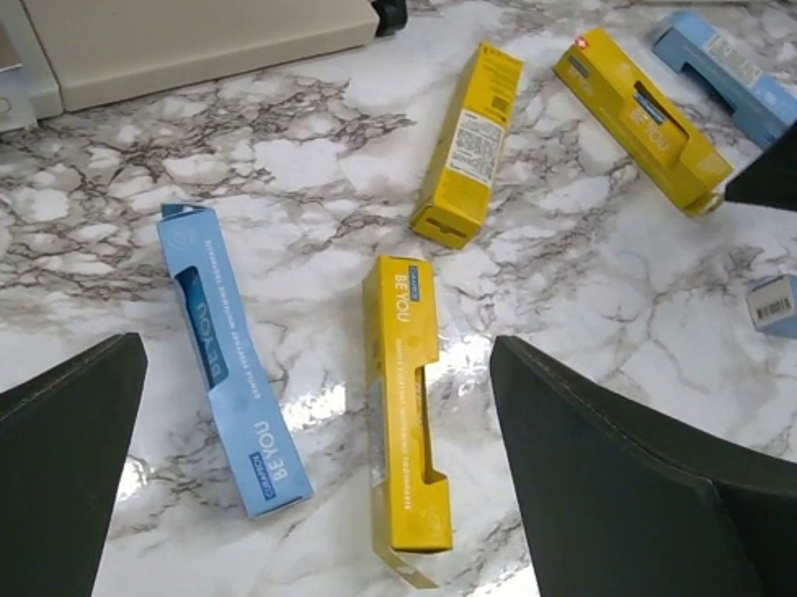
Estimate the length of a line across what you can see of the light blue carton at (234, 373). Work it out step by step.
Actual size ≈ 16.8 cm
Opposite edges: (175, 204), (281, 506)
Size in pixels = √((281 − 175)² + (506 − 204)²) = 320 px
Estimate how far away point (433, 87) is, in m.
0.494
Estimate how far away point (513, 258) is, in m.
0.445
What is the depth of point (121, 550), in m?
0.306
